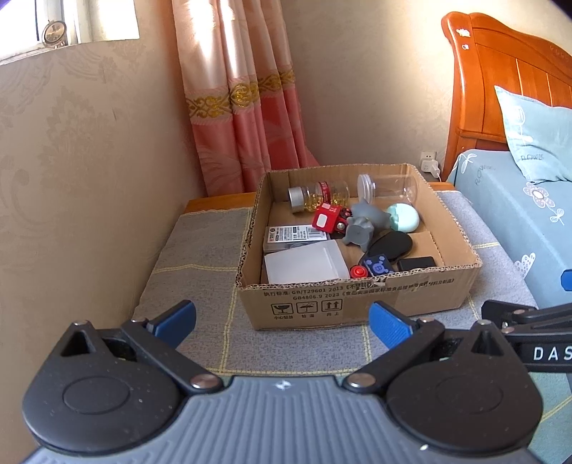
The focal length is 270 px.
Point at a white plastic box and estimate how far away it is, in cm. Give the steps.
Pixel: (305, 264)
Opposite edges: (265, 267), (343, 259)
Apparent size = √((343 - 265)² + (267 - 259)²) = 78 px
Real size ≈ 8.3 cm
Depth = focal length × real size / apparent size = 270 × 8.3 / 78 = 28.7 cm
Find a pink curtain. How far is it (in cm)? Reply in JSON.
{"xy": [243, 107], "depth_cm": 49.2}
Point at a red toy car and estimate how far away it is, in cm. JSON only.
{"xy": [326, 218], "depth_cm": 34.4}
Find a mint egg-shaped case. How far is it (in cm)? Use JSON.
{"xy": [404, 217], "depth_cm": 35.0}
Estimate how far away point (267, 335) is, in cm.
27.9
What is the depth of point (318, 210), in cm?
34.5
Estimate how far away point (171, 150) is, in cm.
47.2
